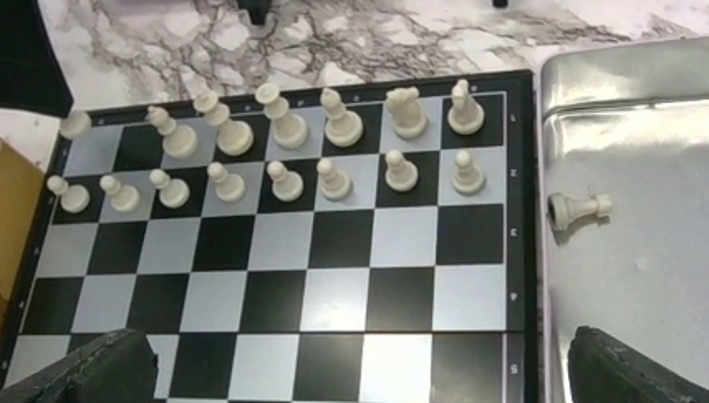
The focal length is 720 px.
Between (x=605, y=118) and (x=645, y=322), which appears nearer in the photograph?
(x=645, y=322)

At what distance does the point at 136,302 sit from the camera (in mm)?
371

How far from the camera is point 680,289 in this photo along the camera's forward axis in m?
0.313

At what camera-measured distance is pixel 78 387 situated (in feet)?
0.371

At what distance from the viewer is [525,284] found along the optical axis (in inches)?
12.57

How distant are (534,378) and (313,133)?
17.4cm

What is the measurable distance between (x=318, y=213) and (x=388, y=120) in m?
0.062

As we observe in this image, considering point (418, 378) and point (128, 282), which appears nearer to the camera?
point (418, 378)

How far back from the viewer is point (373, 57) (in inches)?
16.81

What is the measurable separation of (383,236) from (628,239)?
0.115 m

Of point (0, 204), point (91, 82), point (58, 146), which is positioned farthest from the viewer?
point (91, 82)

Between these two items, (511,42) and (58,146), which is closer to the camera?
(511,42)

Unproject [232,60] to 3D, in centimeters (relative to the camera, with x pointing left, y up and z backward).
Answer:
(7.5, 8.7, -45.6)

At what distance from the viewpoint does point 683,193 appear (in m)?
0.334

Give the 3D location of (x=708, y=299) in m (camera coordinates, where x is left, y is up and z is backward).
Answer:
(-0.156, -0.043, -0.307)

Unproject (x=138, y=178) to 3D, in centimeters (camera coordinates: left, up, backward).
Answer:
(12.1, 1.2, -41.1)

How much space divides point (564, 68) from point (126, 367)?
27.8 cm

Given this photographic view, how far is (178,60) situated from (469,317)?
26.4 centimetres

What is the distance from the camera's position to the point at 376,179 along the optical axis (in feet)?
1.200

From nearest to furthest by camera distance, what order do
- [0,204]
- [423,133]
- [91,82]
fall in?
[423,133], [0,204], [91,82]

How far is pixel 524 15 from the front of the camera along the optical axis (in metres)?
0.412

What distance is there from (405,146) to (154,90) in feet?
0.596

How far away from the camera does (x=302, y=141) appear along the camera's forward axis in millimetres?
388
